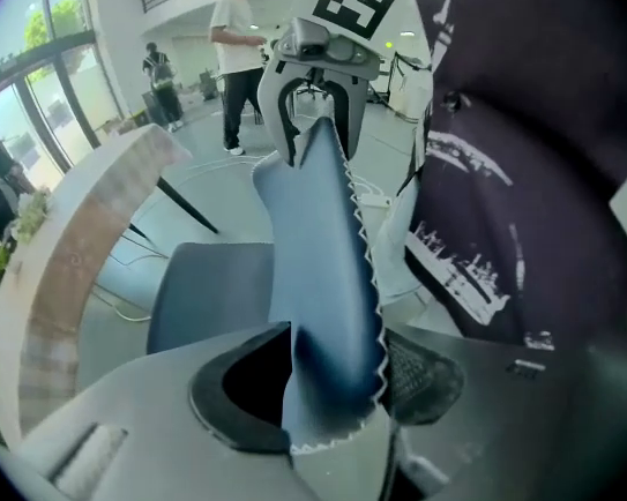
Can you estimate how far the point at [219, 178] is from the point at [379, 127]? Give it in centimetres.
Roughly 208.8 cm
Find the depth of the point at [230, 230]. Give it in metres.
Roughly 1.120 m
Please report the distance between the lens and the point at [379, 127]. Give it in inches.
Roughly 76.7 in
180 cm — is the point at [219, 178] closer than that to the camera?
Yes
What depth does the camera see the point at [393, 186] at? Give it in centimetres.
Roughly 129.5 cm
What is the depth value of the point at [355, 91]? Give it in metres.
Roughly 0.135 m
